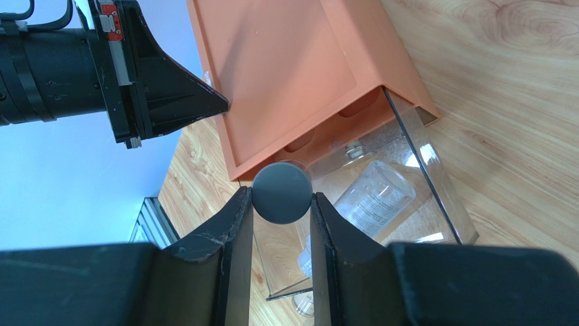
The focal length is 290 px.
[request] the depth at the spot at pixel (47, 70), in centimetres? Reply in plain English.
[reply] The spot at pixel (47, 70) sits about 17.5 centimetres away.
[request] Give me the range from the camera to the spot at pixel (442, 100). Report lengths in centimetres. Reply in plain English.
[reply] Around 28.9 centimetres.
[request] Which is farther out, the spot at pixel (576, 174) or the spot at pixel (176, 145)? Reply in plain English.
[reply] The spot at pixel (176, 145) is the farther one.
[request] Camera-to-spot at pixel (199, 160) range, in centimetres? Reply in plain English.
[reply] It's about 57.3 centimetres away.
